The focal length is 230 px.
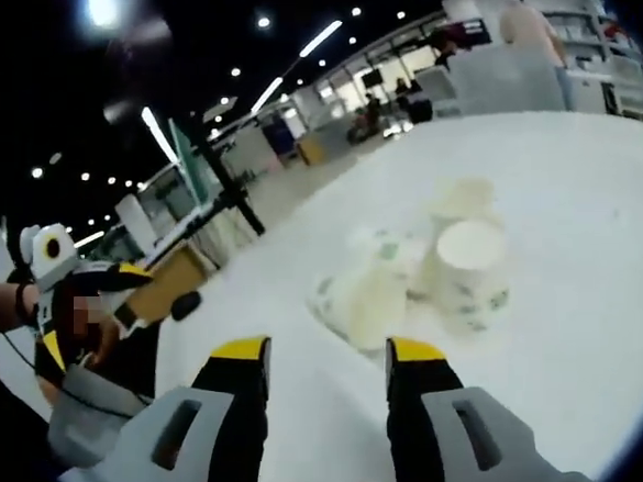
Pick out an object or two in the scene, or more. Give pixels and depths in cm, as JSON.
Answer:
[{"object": "tipped cup", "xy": [365, 290], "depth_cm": 18.2}, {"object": "upright cup", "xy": [469, 262], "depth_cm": 12.2}]

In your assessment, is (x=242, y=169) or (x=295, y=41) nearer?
(x=295, y=41)

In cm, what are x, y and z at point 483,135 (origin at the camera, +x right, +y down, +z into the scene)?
(43.4, -28.3, 47.0)

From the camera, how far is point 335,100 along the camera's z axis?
4.832m

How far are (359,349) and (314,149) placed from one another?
17.218 ft

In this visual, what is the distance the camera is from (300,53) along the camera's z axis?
146.23 inches

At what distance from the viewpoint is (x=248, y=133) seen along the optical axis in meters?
5.191

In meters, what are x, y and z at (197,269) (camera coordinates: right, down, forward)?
(-1.039, 0.243, 1.750)

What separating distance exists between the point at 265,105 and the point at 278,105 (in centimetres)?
33.6

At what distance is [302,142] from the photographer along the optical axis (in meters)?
4.907

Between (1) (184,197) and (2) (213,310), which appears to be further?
(1) (184,197)

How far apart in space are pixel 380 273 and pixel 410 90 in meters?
4.666

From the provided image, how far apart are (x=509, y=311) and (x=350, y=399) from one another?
15.5cm

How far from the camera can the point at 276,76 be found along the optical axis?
4.579m

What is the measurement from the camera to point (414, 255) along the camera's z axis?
0.647 ft

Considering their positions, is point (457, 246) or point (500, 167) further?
point (500, 167)

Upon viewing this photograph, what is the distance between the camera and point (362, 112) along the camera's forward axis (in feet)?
15.488

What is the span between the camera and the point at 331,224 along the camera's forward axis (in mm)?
467
